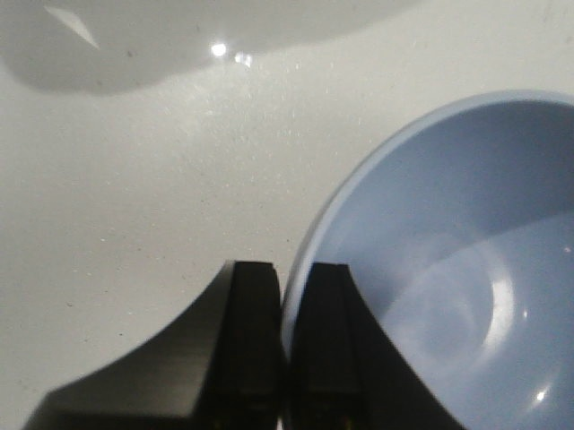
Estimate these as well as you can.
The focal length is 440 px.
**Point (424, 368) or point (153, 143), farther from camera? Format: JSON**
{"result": "point (153, 143)"}

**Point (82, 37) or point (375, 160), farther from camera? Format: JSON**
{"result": "point (82, 37)"}

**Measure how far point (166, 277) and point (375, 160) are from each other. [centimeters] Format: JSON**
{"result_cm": 14.9}

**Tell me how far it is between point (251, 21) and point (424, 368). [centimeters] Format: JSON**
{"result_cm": 19.7}

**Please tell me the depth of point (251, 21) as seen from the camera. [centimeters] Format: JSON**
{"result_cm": 24.9}

